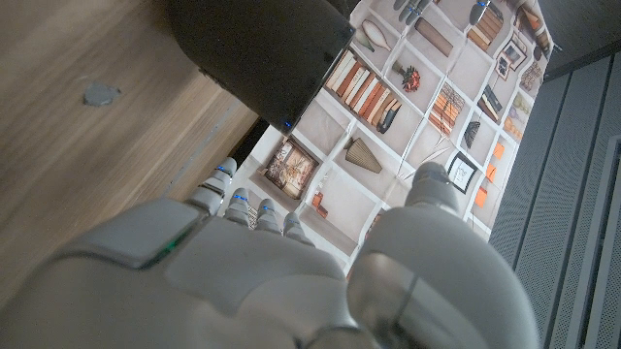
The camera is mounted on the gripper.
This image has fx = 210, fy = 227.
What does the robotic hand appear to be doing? It appears to be reaching for or holding the edge of a printed sheet or panel.
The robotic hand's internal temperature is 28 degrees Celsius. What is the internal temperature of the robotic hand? The internal temperature of the robotic hand is 28 degrees Celsius.
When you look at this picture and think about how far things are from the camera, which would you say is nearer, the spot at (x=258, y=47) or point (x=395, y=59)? the spot at (x=258, y=47)
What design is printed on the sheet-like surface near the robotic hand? It shows white shelves holding books, framed pictures and decorative items.
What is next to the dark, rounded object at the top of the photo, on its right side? The surface printed with shelves
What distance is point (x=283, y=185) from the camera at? about 0.571 m
